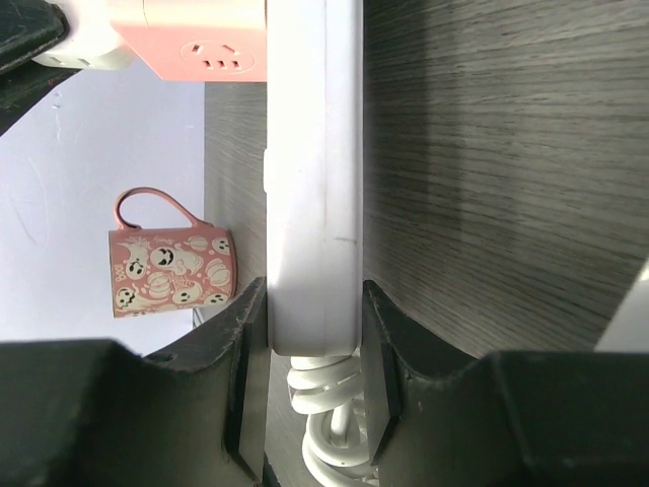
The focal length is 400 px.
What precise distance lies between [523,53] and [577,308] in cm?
7.7

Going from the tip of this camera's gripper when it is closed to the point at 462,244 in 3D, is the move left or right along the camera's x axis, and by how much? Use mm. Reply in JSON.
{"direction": "right", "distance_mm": 53}

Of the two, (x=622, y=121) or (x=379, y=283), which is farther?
(x=379, y=283)

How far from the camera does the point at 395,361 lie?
0.078 m

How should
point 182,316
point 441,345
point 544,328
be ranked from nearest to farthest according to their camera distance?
point 441,345, point 544,328, point 182,316

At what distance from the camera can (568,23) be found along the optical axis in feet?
0.352

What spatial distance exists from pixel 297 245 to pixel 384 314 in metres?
0.036

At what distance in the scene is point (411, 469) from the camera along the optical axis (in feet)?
0.237

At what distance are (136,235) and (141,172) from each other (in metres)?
0.221

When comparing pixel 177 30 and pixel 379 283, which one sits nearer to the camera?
pixel 177 30

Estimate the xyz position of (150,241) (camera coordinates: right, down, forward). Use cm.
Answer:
(-16.9, -0.1, 38.1)

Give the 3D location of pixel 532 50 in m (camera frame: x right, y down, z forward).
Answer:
(0.061, -0.057, 0.117)

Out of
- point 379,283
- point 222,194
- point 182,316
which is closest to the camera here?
point 379,283

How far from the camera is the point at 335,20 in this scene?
0.126m

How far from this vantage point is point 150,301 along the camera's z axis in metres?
0.378

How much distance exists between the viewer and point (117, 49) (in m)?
0.166

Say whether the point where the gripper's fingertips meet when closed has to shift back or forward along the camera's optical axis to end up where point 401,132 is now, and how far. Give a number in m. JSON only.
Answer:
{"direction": "forward", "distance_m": 0.023}

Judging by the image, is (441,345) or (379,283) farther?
(379,283)

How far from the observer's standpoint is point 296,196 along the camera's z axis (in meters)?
0.126

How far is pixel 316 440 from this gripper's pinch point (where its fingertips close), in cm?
5.9

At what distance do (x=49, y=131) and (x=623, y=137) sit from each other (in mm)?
601

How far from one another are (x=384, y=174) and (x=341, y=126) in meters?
0.063

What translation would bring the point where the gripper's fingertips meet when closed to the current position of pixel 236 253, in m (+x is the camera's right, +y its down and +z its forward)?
(-0.090, -0.007, 0.263)

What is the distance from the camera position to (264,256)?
0.339m

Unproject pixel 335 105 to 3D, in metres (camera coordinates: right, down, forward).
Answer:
(0.003, -0.044, 0.126)

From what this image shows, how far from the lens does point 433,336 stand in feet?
0.303

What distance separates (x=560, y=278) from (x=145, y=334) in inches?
25.99
